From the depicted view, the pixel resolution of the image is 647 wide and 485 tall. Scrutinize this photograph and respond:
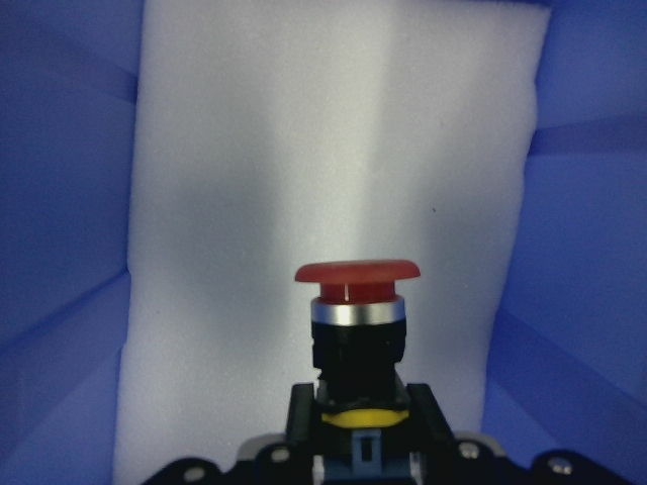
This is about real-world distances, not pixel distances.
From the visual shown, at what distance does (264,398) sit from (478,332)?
111 mm

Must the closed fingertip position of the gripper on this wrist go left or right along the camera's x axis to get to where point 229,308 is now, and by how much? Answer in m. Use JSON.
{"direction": "left", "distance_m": 0.058}

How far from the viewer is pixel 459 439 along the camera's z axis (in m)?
0.117

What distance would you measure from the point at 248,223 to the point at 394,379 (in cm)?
10.6

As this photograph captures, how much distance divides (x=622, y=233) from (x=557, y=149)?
5.5 cm

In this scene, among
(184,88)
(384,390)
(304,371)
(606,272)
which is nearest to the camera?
(384,390)

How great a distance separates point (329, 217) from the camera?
0.218 m

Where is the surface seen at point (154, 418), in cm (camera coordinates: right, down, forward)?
(-8.5, 8.7, 22.5)

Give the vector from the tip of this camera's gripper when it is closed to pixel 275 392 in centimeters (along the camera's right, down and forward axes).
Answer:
(-3.7, 1.5, 6.9)

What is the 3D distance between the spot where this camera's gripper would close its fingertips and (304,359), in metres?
0.072

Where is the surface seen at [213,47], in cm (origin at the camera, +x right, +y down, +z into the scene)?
(-5.0, -8.3, 20.3)

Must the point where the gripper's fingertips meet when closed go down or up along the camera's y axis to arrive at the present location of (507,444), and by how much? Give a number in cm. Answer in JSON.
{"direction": "down", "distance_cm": 3.3}

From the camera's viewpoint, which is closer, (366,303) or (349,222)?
(366,303)

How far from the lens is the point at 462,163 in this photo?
218 millimetres

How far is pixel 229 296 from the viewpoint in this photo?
22.1 centimetres

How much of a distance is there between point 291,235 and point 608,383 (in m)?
0.137

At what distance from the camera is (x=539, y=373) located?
195 millimetres

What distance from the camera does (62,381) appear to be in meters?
0.161

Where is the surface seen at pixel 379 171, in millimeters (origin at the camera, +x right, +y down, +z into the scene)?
(23, -32, 216)

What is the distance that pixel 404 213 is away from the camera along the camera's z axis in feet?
0.723

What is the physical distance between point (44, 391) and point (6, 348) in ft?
0.098

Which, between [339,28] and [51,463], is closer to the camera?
[51,463]

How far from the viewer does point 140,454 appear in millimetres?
226

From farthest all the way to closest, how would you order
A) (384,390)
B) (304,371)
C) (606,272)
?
(304,371), (606,272), (384,390)

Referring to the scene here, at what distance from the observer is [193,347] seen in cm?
22.3

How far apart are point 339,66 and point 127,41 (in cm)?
8.8

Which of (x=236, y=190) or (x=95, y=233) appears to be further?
(x=236, y=190)
